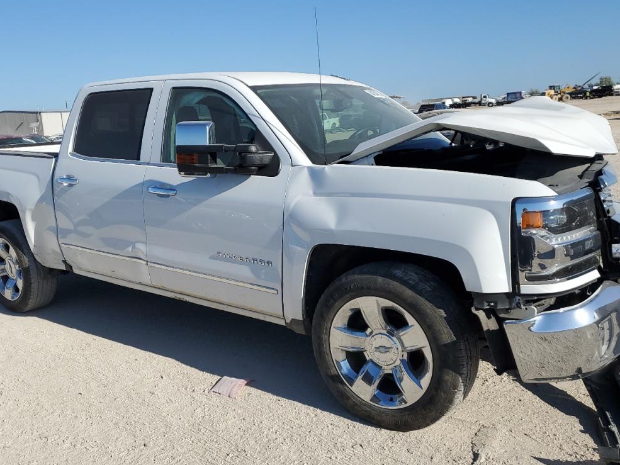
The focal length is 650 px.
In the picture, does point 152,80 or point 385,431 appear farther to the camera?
point 152,80

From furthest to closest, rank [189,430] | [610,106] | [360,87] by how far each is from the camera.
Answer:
[610,106], [360,87], [189,430]

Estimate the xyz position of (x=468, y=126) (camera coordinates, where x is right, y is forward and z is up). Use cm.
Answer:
(80, 332, 53)

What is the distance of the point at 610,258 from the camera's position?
358 centimetres

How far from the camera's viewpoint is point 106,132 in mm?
4978

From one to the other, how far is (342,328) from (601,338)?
1.30 meters

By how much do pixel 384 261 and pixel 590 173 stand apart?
121cm

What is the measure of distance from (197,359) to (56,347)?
1.23 metres

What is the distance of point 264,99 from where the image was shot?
13.7ft

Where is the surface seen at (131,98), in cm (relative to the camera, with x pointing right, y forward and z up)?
(-133, 484, 100)

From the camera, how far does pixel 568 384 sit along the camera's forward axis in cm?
405

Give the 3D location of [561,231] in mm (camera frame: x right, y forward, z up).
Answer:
(1197, 3149, 2)

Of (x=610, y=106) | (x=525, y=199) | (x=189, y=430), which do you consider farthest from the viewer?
(x=610, y=106)

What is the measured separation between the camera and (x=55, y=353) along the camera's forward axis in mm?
4886

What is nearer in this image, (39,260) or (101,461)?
(101,461)

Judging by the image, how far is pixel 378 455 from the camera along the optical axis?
132 inches

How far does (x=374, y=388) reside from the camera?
141 inches

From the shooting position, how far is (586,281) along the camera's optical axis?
10.9 ft

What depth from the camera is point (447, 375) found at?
3.31 metres

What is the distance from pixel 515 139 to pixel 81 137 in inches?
136

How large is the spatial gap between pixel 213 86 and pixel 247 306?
1.47m

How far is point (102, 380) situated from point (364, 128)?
8.17ft

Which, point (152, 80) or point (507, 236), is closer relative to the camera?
point (507, 236)
